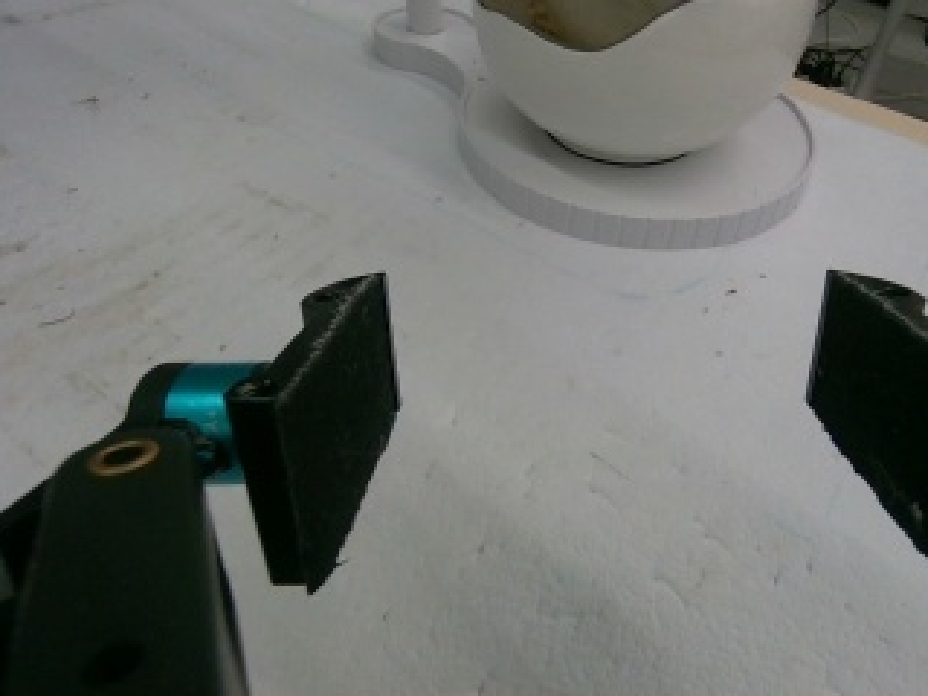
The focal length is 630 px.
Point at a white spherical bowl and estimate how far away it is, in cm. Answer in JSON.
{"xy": [636, 102], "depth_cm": 22.4}
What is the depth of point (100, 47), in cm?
34.2
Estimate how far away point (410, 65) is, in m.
0.342
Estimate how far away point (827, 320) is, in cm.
11.5
